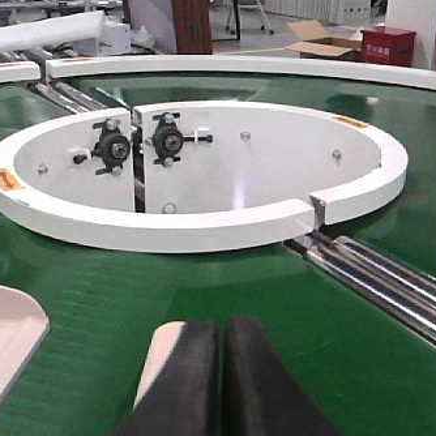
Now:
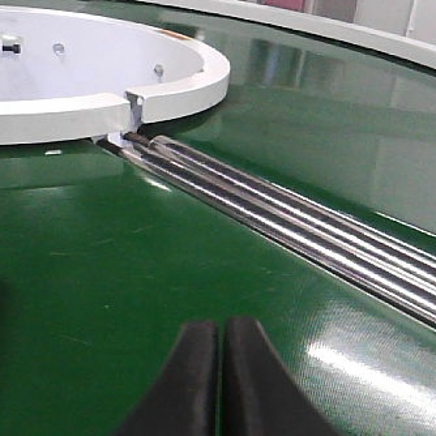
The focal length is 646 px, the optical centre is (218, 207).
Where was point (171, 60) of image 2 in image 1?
[349, 147]
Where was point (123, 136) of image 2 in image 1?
[307, 235]
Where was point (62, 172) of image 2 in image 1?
[256, 277]
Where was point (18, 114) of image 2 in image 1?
[221, 225]
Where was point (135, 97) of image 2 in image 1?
[318, 200]
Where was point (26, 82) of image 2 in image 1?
[217, 167]
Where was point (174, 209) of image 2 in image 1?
[357, 319]
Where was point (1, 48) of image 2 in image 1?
[197, 139]
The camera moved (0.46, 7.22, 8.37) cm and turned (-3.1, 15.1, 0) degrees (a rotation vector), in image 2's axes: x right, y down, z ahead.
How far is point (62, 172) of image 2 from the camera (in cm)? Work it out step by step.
Match in image 1: (256, 277)
Lens distortion: small
Without the rotation = (256, 277) rotated by (3.1, -15.1, 0) degrees = (84, 243)
Disparity in y = 243 - 172 = 71 px
Pixels from centre = 243 - 207 = 36 px
Depth = (focal length · move down - pixels from centre · move ahead) / disparity = (646 · 7.22 - 36 · 8.37) / 71 = (4664.12 - 301.32) / 71 = 4362.8 / 71 = 61.4 cm
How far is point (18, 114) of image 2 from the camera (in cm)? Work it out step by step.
Match in image 1: (221, 225)
Lens distortion: small
Without the rotation = (221, 225) rotated by (3.1, -15.1, 0) degrees = (47, 190)
Disparity in y = 190 - 114 = 76 px
Pixels from centre = 190 - 207 = -17 px
Depth = (focal length · move down - pixels from centre · move ahead) / disparity = (646 · 7.22 - (-17) · 8.37) / 76 = (4664.12 - (-142.29)) / 76 = 4806.41 / 76 = 63.2 cm
